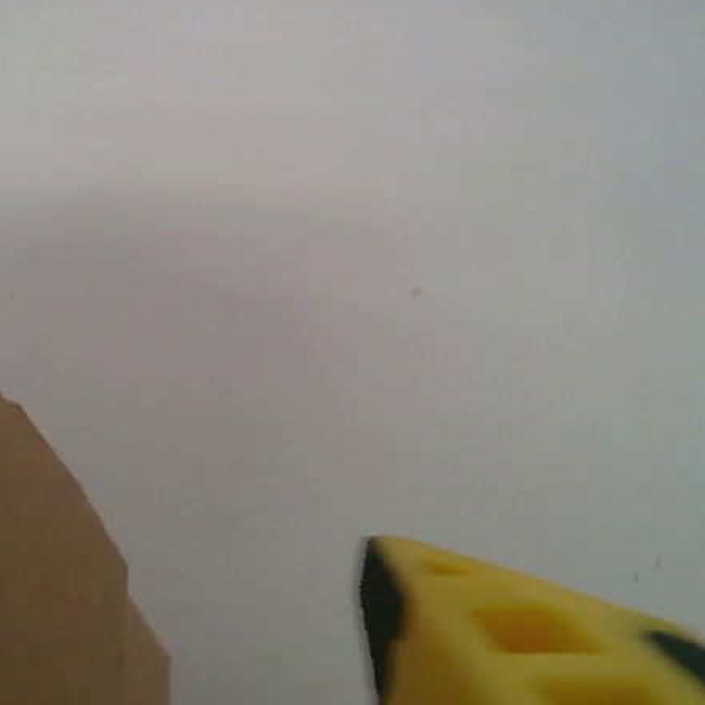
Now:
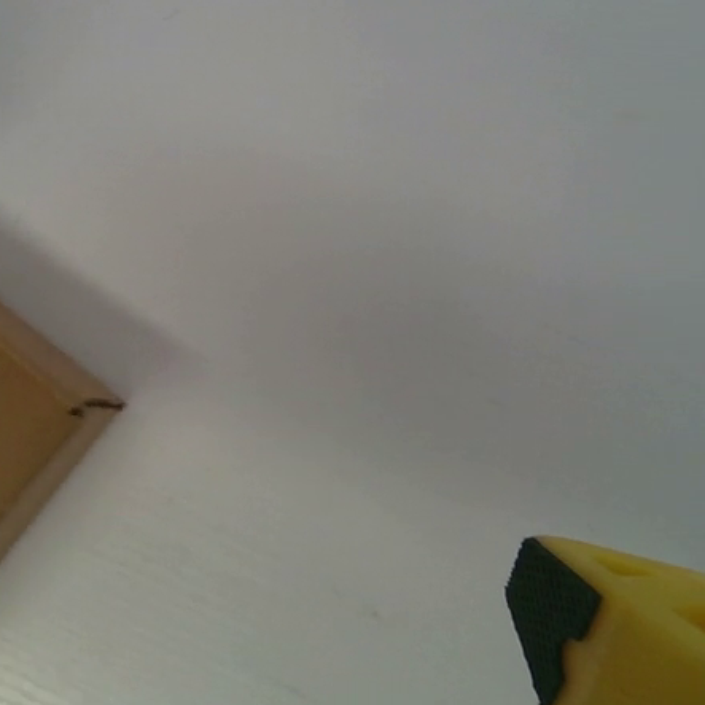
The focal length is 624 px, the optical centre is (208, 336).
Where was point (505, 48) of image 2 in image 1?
[303, 264]
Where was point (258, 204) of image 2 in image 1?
[128, 449]
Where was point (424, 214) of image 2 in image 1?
[279, 419]
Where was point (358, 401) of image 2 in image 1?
[271, 619]
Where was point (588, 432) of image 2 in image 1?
hidden
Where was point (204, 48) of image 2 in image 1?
[49, 320]
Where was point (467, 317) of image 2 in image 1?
[345, 504]
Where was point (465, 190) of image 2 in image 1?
[308, 388]
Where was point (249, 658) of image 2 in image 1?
out of view
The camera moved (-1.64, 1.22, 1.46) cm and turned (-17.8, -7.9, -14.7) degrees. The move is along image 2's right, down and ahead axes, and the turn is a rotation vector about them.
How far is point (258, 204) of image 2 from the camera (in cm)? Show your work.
In image 1: (128, 449)
Lens distortion: small
Without the rotation = (128, 449) rotated by (17.8, 7.9, 14.7) degrees = (213, 242)
Parallax in x = 213 - 258 = -45 px
Pixels from centre = 213 - 208 = 5 px
Depth = (focal length · move right - pixels from centre · move ahead) / parallax = (624 · (-1.64) - 5 · 1.46) / (-45) = (-1023.36 - 7.3) / (-45) = -1030.66 / (-45) = 22.9 cm
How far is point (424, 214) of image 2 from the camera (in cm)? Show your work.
In image 1: (279, 419)
Lens distortion: small
Without the rotation = (279, 419) rotated by (17.8, 7.9, 14.7) degrees = (369, 252)
Parallax in x = 369 - 424 = -55 px
Pixels from centre = 369 - 208 = 161 px
Depth = (focal length · move right - pixels from centre · move ahead) / parallax = (624 · (-1.64) - 161 · 1.46) / (-55) = (-1023.36 - 235.06) / (-55) = -1258.42 / (-55) = 22.9 cm
